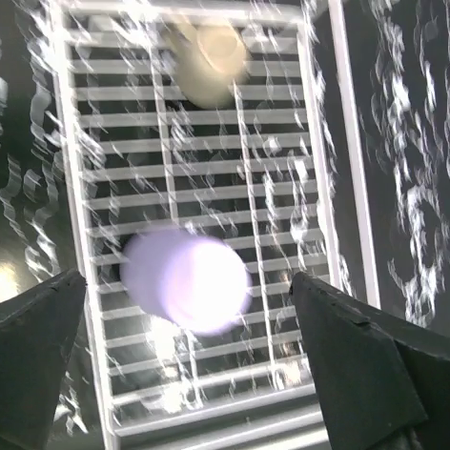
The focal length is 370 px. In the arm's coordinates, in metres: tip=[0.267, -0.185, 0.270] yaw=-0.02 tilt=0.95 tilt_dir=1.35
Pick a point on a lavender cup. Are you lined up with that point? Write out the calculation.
Lavender cup: at (185, 278)
Going straight down, the gripper lands at: (132, 263)
Offset right in the image ≈ 0.020 m
Offset up in the image ≈ -0.006 m
Image right, in the arm's axes = (cos(yaw), sin(yaw)) = (cos(-0.02), sin(-0.02)) = (1.000, -0.020)
Image up, in the arm's axes = (-sin(yaw), cos(yaw)) = (0.020, 1.000)
Move = offset right * image right + offset up * image up = 0.020 * (1.000, -0.020) + (-0.006) * (0.020, 1.000) = (0.020, -0.006) m
Target = tip + move = (0.267, -0.185) + (0.020, -0.006) = (0.287, -0.191) m
Length of the move = sqrt(0.020^2 + (-0.006)^2) = 0.021 m
Lined up (within 0.02 m)? 0.021 >= 0.02, so no
